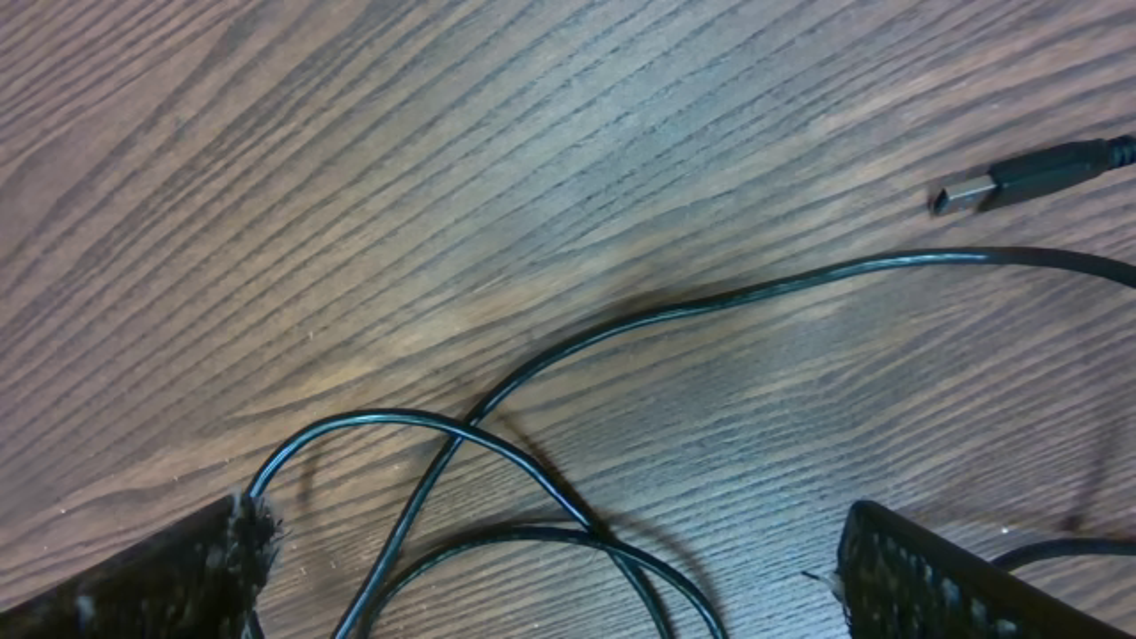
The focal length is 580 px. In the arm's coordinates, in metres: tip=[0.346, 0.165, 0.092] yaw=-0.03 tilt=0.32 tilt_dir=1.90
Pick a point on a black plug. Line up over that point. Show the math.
Black plug: at (1032, 176)
Going straight down, the gripper lands at: (598, 383)
Gap right in the picture ≈ 0.123 m
Gap up in the picture ≈ 0.067 m
Picture right, in the arm's axes = (cos(yaw), sin(yaw)) = (cos(-0.03), sin(-0.03)) = (1.000, -0.030)
Picture up, in the arm's axes = (-sin(yaw), cos(yaw)) = (0.030, 1.000)
Move = gap right × picture right + gap up × picture up = 0.123 × (1.000, -0.030) + 0.067 × (0.030, 1.000) = (0.125, 0.063) m
Target = tip + move = (0.346, 0.165) + (0.125, 0.063) = (0.471, 0.228) m
Length of the move = √(0.125² + 0.063²) = 0.140 m
Lined up before moving (within 0.02 m)? 0.140 ≥ 0.02, so no
